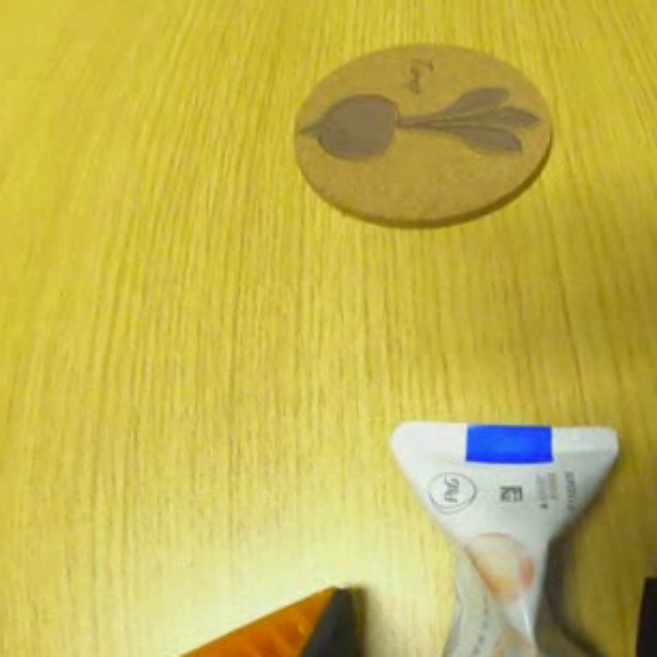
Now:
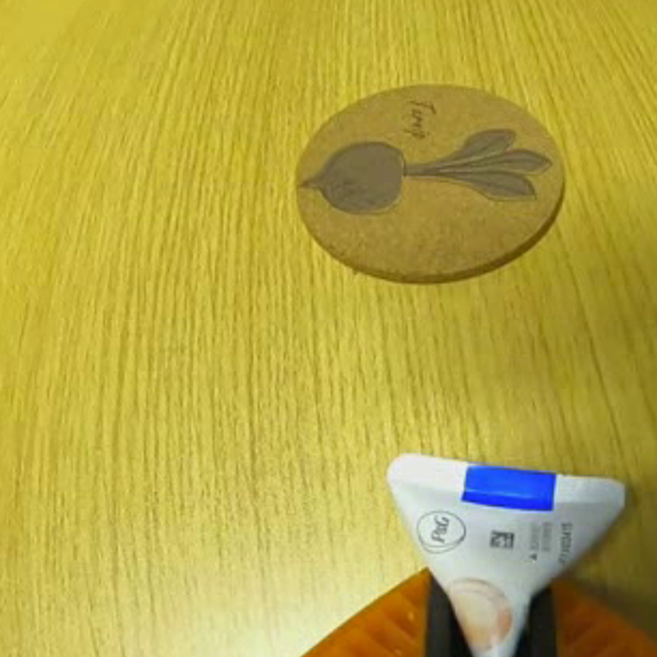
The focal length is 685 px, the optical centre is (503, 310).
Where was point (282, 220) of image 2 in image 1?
[279, 163]
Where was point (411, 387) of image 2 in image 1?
[386, 324]
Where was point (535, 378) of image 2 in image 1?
[506, 320]
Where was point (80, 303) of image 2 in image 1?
[83, 237]
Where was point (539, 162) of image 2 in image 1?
[529, 120]
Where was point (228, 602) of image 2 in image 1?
[197, 521]
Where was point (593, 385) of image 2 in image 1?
[561, 329]
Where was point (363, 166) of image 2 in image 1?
[359, 117]
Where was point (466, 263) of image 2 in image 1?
[450, 210]
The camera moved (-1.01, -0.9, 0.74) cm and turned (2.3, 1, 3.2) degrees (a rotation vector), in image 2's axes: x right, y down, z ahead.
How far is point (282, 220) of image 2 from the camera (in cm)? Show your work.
In image 1: (279, 163)
Lens distortion: too large to triangulate
Estimated depth ≈ 20.1 cm
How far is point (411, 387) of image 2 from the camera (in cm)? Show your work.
In image 1: (386, 324)
Lens distortion: too large to triangulate
Estimated depth ≈ 17.4 cm
